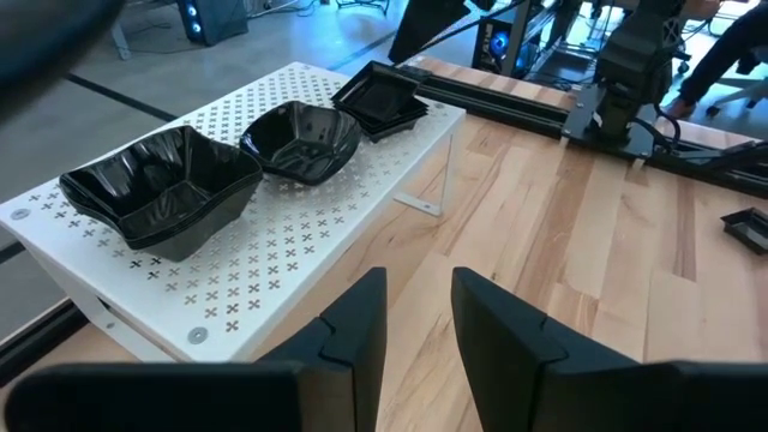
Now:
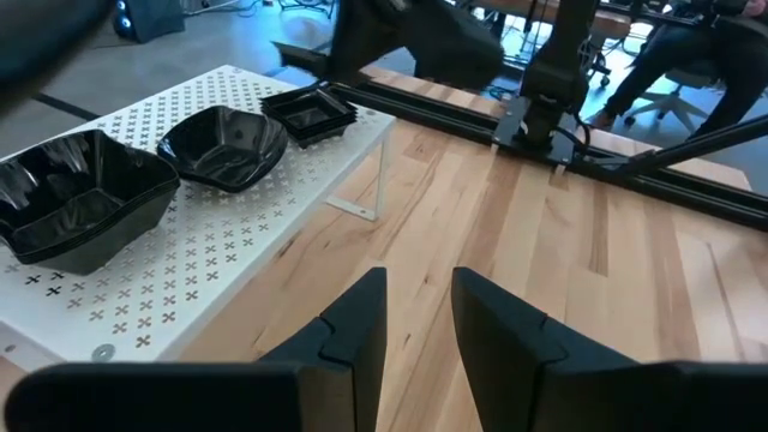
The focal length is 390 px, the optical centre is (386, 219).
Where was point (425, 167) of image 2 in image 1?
[490, 161]
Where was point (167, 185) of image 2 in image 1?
[251, 178]
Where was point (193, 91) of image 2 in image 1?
[267, 88]
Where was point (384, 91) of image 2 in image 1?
[447, 85]
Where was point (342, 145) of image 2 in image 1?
[412, 139]
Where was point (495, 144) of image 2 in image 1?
[564, 137]
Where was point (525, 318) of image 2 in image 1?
on the gripper
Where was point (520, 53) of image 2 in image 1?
[586, 41]
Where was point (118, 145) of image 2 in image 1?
[205, 140]
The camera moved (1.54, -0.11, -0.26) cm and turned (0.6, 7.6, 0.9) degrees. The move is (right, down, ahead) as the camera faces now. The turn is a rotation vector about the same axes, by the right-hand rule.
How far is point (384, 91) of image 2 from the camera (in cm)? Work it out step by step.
Same point in image 1: (447, 85)
Lens distortion: small
Corrected for the turn = (447, 85) rotated by (-0.6, -7.6, -0.9) degrees = (393, 91)
Shift in x = 393 - 384 = 9 px, too small to triangulate
Estimated depth: about 72.3 cm
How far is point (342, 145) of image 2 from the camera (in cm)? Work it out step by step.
Same point in image 1: (412, 139)
Lens distortion: small
Corrected for the turn = (412, 139) rotated by (-0.6, -7.6, -0.9) degrees = (359, 143)
Shift in x = 359 - 342 = 17 px
Pixels from centre = 359 - 386 = -27 px
Depth = (focal length * move right - pixels from centre * move ahead) / shift = (390 * 1.54 - (-27) * (-0.26)) / 17 = (600.6 - 7.02) / 17 = 593.58 / 17 = 34.9 cm
